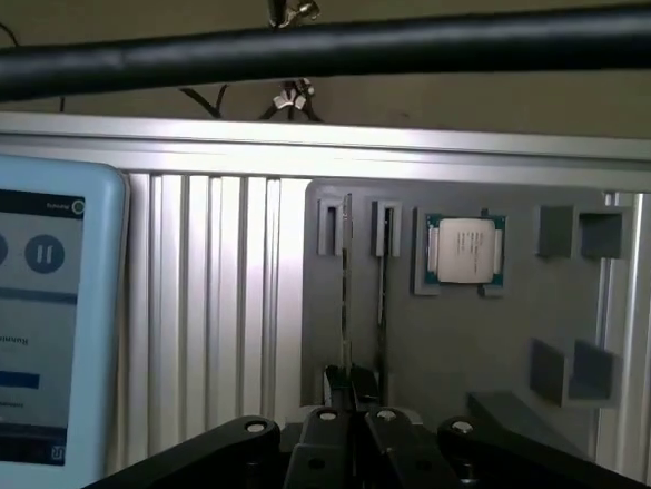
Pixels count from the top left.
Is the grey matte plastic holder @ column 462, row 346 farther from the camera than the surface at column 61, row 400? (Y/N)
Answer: Y
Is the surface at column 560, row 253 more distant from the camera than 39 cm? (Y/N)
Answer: N
